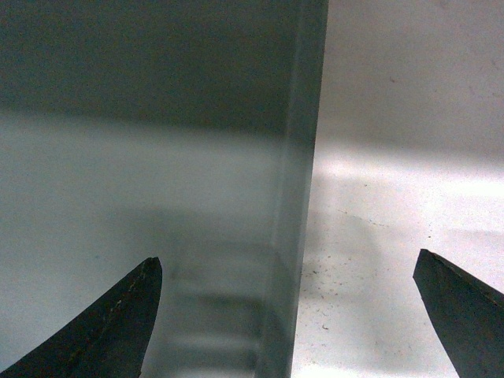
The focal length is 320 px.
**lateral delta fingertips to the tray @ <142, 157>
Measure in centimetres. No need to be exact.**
Left: 5 cm

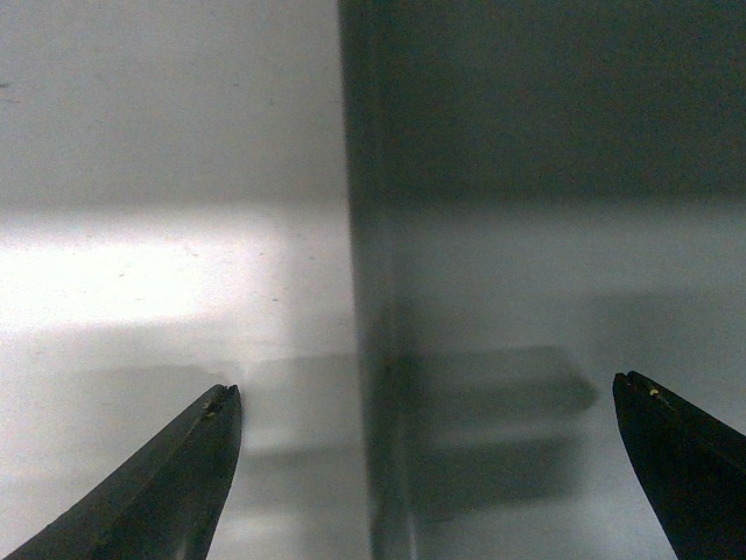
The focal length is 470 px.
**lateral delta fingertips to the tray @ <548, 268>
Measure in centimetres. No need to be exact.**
Right: 3 cm

